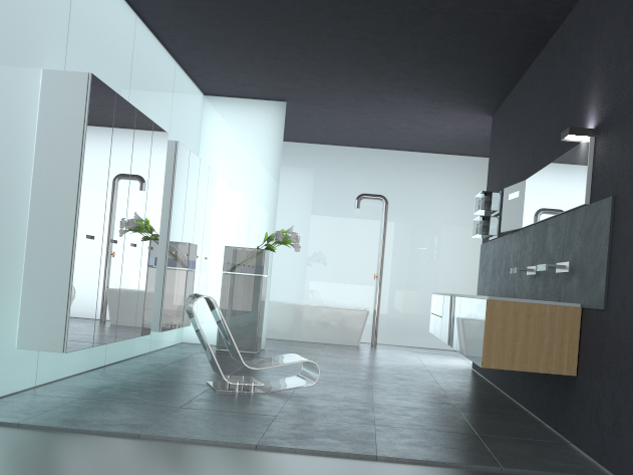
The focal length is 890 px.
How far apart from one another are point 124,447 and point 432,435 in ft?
7.95

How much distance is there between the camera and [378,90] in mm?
12329

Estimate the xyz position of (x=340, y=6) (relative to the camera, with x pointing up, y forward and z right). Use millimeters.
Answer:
(2255, 8774, 238)

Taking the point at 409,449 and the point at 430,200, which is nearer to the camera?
the point at 409,449

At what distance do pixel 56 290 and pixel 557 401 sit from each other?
13.8 ft

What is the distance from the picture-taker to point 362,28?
31.0 ft

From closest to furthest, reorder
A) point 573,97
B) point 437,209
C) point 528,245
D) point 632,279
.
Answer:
1. point 632,279
2. point 573,97
3. point 528,245
4. point 437,209

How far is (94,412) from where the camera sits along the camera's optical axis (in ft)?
21.2

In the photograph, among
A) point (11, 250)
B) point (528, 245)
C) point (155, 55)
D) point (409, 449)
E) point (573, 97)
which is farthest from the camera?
point (155, 55)

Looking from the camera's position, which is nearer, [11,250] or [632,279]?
[632,279]

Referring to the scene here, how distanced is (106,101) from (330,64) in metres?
4.18

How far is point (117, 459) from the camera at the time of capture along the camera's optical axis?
503 centimetres

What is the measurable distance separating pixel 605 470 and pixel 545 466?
41cm

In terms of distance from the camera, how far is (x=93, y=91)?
7.19m

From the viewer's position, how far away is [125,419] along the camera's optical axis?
6277 millimetres

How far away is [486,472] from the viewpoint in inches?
217

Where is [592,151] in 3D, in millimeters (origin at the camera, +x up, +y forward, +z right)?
(675, 6941, 2161)

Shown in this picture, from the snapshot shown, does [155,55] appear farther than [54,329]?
Yes

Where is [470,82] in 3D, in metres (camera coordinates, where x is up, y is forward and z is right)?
(1.97, 11.38, 1.97)

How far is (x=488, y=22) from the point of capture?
29.0 ft

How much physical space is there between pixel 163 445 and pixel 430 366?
26.1ft

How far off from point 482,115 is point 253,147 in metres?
3.48

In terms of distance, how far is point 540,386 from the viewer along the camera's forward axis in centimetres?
816
